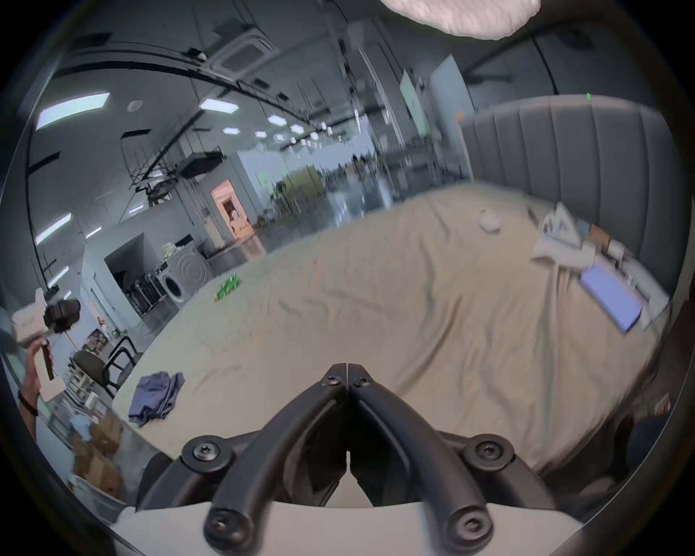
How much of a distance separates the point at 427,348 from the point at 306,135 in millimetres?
7874

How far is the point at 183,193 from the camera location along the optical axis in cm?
562.5

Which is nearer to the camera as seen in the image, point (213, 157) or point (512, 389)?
point (512, 389)

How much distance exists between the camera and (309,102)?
547.0cm

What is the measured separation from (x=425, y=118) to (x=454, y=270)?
3.840 m

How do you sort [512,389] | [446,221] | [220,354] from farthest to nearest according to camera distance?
[446,221] → [220,354] → [512,389]

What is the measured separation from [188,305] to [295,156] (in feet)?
22.699

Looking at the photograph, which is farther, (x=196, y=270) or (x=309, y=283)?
(x=196, y=270)

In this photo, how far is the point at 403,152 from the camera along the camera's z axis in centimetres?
272.6

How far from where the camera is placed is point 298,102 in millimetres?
5460

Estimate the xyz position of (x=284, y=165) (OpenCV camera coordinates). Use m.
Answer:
(-2.259, -4.016, 6.390)

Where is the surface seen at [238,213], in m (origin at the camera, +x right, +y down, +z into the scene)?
(-4.024, -2.372, 6.611)

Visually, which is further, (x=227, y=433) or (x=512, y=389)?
(x=227, y=433)

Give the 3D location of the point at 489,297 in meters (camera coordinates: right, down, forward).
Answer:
(0.273, 0.037, 0.334)

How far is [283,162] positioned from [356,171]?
8.690ft

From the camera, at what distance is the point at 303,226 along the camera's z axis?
4188mm

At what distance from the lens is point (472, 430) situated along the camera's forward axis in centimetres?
17.7

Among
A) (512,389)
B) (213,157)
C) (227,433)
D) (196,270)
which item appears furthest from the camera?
(213,157)

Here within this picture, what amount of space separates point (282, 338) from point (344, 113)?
307.64 inches

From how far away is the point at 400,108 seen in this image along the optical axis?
4.205 metres

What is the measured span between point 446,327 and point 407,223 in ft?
1.773

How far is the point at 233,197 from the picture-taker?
20.965 ft

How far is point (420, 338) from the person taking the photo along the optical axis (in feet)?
1.097
